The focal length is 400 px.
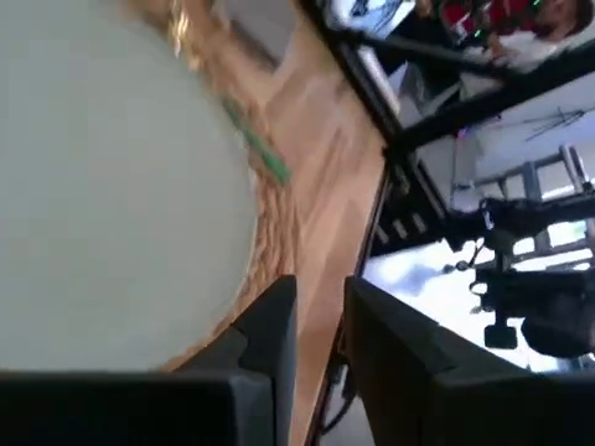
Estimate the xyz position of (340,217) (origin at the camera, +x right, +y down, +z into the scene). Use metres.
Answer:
(0.057, -0.007, 0.541)

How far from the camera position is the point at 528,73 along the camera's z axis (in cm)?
59.7

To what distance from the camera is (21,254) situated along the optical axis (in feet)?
0.718

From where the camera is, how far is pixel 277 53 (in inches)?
20.28

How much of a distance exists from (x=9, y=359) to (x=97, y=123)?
16.1cm

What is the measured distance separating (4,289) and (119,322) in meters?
0.066

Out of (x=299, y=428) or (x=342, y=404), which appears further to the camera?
(x=342, y=404)

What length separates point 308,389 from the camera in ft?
1.284

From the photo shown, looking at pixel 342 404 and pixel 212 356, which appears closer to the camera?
pixel 212 356

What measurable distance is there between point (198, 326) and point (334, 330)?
0.679 feet

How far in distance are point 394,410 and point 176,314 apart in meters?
0.234

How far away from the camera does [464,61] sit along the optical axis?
23.81 inches

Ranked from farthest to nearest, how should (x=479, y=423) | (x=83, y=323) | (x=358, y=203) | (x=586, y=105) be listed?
(x=586, y=105)
(x=358, y=203)
(x=83, y=323)
(x=479, y=423)

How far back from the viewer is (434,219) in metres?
0.809

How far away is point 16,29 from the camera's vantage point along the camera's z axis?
25.5 cm

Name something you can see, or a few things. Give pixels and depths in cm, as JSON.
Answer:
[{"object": "plate", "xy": [39, 186], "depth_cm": 23.4}]

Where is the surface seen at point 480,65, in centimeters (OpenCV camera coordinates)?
(27.3, -23.6, 60.5)

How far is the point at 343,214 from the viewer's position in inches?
21.64
